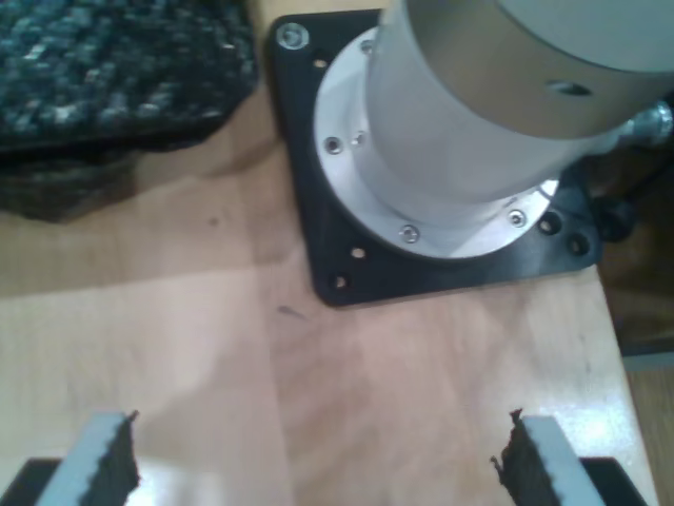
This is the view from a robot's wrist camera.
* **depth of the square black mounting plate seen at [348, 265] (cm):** 30
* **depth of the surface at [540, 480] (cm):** 11
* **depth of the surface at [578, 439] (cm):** 31
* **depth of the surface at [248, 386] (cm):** 28
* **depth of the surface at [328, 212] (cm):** 30
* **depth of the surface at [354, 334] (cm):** 30
